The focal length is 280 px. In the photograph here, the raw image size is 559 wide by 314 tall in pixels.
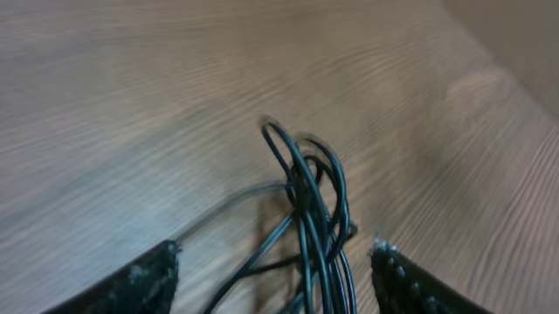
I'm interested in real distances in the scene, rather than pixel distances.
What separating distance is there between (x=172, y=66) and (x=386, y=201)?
9.84 inches

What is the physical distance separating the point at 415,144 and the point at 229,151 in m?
0.236

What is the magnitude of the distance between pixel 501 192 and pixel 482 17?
0.401 metres

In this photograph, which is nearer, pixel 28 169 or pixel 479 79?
pixel 28 169

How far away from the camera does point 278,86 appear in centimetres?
30.7

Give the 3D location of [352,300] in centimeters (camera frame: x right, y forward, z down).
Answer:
(5.8, 22.7, 11.5)

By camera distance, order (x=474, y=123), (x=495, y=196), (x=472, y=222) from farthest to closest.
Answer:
(x=474, y=123)
(x=495, y=196)
(x=472, y=222)

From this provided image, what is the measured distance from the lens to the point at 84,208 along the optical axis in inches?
7.44

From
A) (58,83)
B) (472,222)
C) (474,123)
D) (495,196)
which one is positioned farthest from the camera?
(474,123)

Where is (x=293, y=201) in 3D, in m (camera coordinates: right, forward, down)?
(0.012, 0.247, 0.038)

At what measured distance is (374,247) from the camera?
0.262 metres

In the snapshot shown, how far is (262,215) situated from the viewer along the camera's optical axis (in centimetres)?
23.4

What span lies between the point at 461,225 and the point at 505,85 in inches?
14.89

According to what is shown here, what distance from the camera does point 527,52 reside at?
1.782 feet

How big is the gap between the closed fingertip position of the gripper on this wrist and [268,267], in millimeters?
132

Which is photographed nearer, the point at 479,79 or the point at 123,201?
the point at 123,201

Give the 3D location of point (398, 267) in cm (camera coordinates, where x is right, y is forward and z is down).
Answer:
(3.2, 7.7, 3.0)

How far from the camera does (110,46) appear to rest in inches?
9.93

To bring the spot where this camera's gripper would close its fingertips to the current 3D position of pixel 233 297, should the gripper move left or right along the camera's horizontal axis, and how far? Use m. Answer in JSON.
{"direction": "left", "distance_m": 0.032}

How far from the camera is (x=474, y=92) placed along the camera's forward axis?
1.555 ft

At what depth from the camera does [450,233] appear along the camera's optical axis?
30.5 cm

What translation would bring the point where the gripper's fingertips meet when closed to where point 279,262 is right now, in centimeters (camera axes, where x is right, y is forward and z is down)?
(0.0, 12.7, 4.8)

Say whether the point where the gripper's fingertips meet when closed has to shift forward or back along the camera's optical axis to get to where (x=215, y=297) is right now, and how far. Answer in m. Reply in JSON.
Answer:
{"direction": "forward", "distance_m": 0.099}

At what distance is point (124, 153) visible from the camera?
0.705 feet

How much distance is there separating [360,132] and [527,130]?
0.372 meters

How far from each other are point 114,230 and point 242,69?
194 mm
